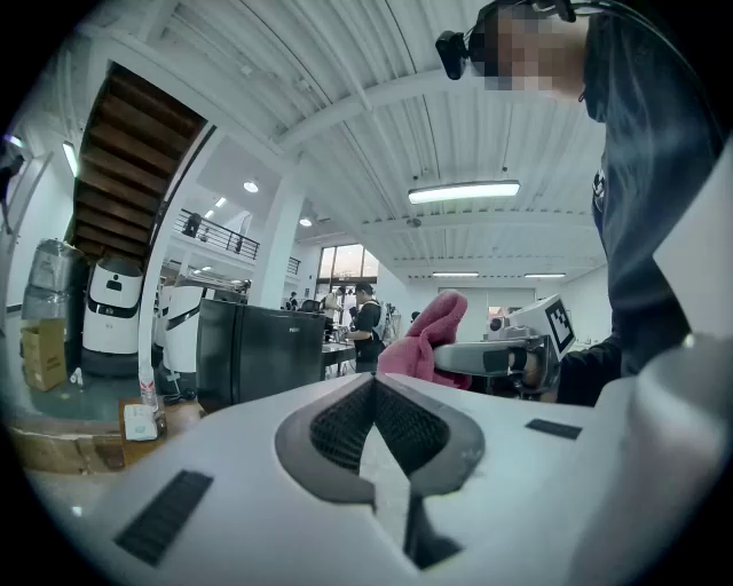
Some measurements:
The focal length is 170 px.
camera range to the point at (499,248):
3.3 metres.
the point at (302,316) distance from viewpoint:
0.7 metres.
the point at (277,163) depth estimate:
1.5 metres.
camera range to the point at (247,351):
0.5 metres.
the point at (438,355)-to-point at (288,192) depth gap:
1.4 metres.
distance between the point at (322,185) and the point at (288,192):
0.6 metres.
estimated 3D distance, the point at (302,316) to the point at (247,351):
0.3 metres.
